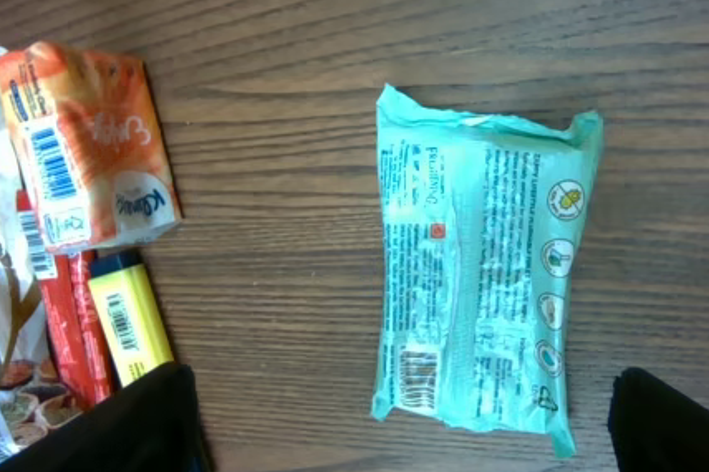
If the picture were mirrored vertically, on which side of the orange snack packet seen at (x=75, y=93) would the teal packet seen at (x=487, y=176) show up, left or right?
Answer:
right
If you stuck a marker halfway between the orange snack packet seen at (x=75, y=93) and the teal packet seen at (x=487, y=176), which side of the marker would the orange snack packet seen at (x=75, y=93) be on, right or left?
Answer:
left
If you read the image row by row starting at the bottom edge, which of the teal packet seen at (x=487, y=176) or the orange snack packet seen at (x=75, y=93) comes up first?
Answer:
the teal packet
